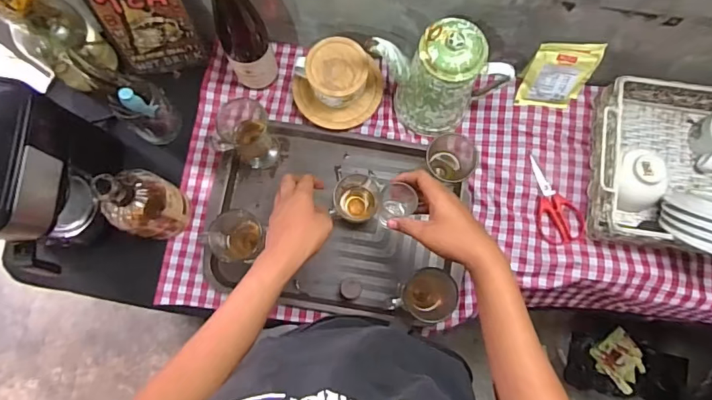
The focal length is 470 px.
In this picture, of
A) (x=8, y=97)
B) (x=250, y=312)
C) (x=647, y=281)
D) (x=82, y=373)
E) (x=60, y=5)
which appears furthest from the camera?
(x=82, y=373)

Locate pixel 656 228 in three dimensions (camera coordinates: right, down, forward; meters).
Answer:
(0.484, 0.046, 0.751)

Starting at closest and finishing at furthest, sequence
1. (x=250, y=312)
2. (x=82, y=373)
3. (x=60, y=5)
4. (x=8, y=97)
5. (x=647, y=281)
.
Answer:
1. (x=250, y=312)
2. (x=8, y=97)
3. (x=60, y=5)
4. (x=647, y=281)
5. (x=82, y=373)

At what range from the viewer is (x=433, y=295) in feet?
2.376

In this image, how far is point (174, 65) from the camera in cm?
81.9

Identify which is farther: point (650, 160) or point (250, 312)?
point (650, 160)

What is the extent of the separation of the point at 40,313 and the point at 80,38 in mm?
946

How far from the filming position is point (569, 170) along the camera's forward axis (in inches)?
30.96

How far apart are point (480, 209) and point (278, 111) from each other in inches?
15.46

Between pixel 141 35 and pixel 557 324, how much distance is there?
136.1 cm

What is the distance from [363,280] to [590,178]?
0.416m

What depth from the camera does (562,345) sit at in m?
1.402

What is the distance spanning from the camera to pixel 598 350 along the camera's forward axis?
125.7 cm

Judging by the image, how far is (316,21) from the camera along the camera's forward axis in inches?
30.18

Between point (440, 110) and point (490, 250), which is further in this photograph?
point (440, 110)

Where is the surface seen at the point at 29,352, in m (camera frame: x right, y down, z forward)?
(-0.921, 0.431, 1.314)

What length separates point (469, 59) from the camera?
642 mm

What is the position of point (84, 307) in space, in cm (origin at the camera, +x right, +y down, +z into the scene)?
(-78.0, 30.8, 133.9)

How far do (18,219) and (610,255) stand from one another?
83.3cm

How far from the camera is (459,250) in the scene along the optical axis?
53.0 cm

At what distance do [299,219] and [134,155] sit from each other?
1.351 feet

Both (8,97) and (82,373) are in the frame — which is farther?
(82,373)

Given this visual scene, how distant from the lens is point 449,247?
1.750 ft
